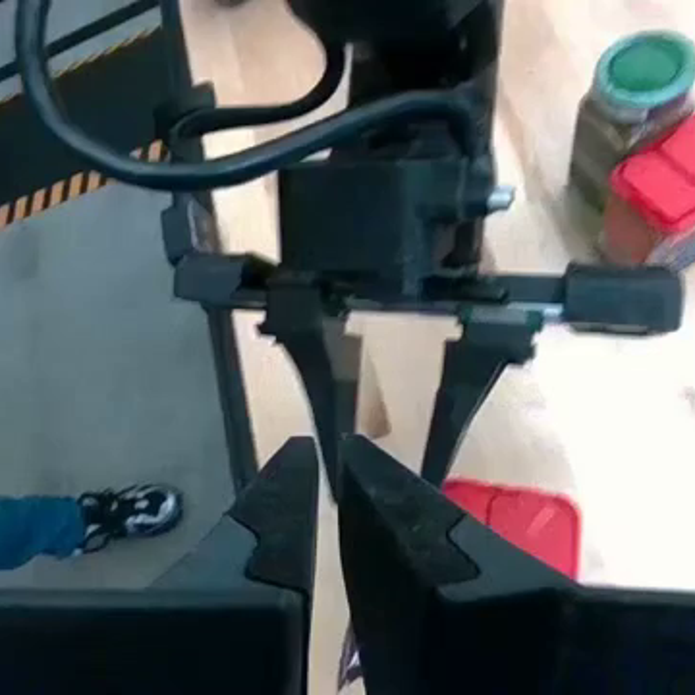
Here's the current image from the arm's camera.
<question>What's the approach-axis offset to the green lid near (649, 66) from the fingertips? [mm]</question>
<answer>Around 238 millimetres.</answer>
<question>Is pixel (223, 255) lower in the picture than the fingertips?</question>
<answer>No.</answer>
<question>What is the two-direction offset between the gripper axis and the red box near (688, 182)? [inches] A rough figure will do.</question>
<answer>Right 8 inches, up 1 inch.</answer>
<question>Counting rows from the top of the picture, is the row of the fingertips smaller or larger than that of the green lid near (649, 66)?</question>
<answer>The row number is larger for the fingertips.</answer>
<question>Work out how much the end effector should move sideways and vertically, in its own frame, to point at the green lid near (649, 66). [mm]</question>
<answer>Right 178 millimetres, up 80 millimetres.</answer>
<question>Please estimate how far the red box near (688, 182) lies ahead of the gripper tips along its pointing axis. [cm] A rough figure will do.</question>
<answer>Around 22 centimetres.</answer>
